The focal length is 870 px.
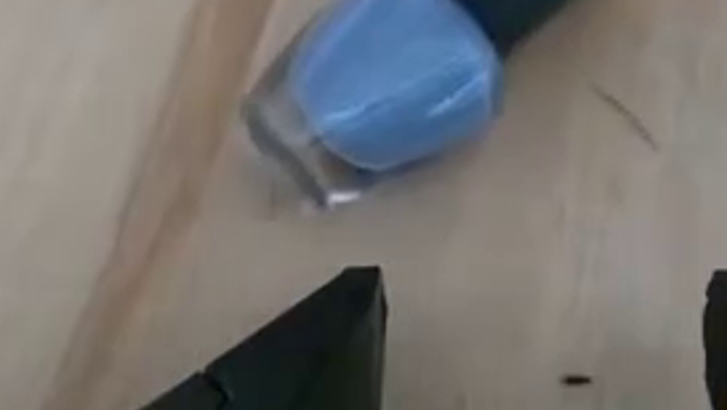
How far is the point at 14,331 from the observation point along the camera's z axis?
0.109 meters

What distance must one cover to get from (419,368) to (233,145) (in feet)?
0.126

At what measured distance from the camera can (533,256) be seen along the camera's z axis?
11.5 centimetres

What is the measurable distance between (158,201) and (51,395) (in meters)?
0.026

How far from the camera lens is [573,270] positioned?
0.115m

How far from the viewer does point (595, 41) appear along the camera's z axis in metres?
0.125

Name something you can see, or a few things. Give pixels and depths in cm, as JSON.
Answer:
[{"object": "light blue nail polish bottle", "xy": [392, 70], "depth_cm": 10.5}]

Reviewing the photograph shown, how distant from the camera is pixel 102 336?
109mm

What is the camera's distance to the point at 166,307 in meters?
0.111

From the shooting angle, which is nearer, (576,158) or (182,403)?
(182,403)

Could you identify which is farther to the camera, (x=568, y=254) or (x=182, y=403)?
(x=568, y=254)

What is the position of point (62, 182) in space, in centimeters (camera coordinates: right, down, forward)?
(-3.8, -0.3, 11.5)

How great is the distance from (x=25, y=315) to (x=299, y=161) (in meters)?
0.038

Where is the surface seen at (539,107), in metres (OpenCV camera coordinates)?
(0.025, -0.014, 0.121)

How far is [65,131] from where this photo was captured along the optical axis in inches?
4.60

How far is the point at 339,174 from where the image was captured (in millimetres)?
114

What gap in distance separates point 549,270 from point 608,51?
0.115 ft
